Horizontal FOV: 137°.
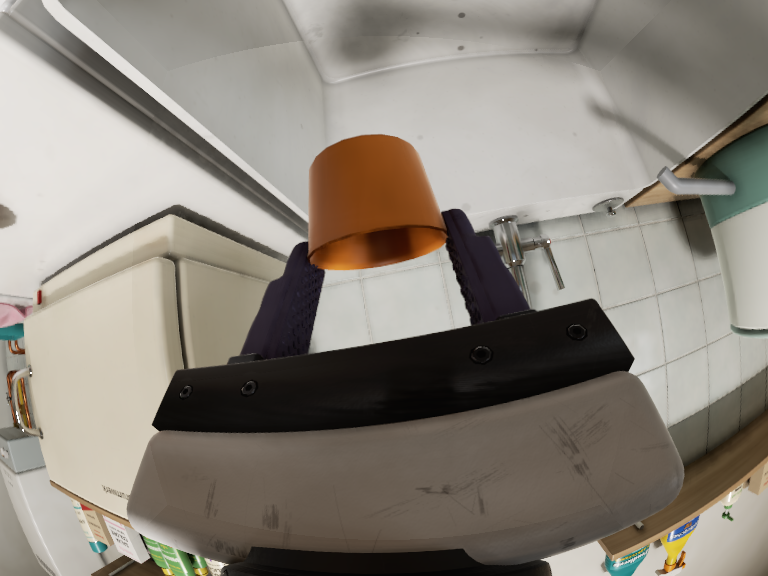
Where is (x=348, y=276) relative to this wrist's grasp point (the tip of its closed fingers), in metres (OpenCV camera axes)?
(-0.065, 0.000, 0.451)

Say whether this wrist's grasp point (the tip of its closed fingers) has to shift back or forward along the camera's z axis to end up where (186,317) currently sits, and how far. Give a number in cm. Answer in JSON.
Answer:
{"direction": "forward", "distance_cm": 10.8}

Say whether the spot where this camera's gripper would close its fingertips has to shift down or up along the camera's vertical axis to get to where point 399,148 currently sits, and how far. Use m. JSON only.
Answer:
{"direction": "up", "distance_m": 0.036}

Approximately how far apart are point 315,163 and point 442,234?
0.064m

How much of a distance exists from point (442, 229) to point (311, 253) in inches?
2.08

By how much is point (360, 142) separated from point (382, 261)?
6.8 centimetres

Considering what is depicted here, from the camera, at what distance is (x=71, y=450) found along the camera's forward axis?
23.7 cm

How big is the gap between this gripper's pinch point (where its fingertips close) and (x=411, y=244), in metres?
0.021

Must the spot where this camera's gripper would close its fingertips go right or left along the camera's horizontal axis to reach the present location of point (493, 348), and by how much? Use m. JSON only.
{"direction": "right", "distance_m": 0.023}

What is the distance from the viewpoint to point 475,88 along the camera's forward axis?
0.469 metres

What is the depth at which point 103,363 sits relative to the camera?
233 mm

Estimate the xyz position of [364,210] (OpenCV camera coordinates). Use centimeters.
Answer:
(-0.7, -2.8, 11.3)

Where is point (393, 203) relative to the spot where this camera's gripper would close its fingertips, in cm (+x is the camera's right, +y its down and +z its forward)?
(0.5, -0.9, -3.7)

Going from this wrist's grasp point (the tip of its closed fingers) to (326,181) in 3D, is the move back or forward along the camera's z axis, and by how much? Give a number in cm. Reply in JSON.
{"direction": "back", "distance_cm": 3.0}

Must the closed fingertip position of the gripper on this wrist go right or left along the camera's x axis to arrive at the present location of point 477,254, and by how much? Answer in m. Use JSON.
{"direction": "right", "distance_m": 0.034}

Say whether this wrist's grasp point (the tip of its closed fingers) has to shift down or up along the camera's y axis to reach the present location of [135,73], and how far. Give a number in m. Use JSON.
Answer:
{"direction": "up", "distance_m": 0.093}

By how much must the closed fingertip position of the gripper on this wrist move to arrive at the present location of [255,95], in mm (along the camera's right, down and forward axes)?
(-118, -158, 94)

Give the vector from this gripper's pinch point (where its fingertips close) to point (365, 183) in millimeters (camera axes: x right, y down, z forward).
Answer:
(-5, -18, -36)

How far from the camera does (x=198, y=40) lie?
153 mm

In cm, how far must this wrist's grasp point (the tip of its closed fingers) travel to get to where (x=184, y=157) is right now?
19.5
